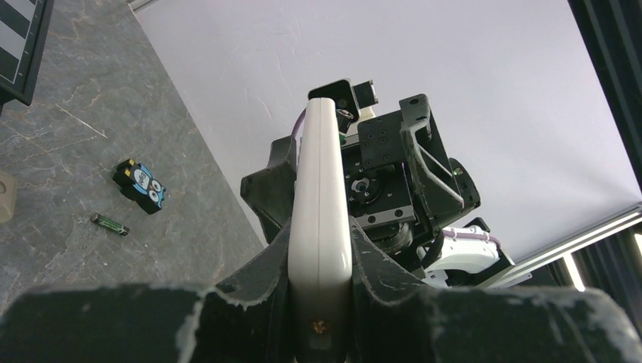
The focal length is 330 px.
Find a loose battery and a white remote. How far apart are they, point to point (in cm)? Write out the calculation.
Loose battery: at (110, 224), depth ≈ 35.9 cm
White remote: at (318, 174), depth ≈ 11.7 cm
Gap in the image plane ≈ 24.2 cm
Depth gap = 35.9 - 11.7 = 24.2 cm
Total distance = √(gap in the image plane² + depth gap²) = √(24.2² + 24.2²) = 34.2 cm
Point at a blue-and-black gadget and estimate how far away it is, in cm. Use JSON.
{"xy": [139, 185], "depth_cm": 42.3}
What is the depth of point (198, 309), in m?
0.039
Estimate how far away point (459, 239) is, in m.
0.450
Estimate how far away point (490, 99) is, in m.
0.799
